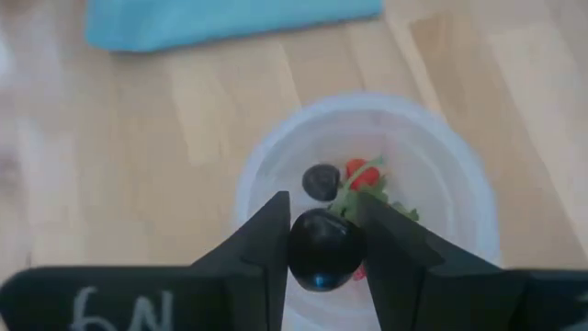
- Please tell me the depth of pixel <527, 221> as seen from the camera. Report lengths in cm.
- 18.8 cm
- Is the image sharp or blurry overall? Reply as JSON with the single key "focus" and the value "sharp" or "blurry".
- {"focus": "blurry"}
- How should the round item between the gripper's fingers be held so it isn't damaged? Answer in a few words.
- Gently, without squeezing hard
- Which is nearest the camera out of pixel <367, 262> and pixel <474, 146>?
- Pixel <367, 262>
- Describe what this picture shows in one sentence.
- A black gripper holds a round, shiny dark item above a pale bowl containing another dark round item, red pieces and green leaves, on a wooden surface with a blue item nearby.
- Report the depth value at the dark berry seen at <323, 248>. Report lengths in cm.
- 9.5 cm
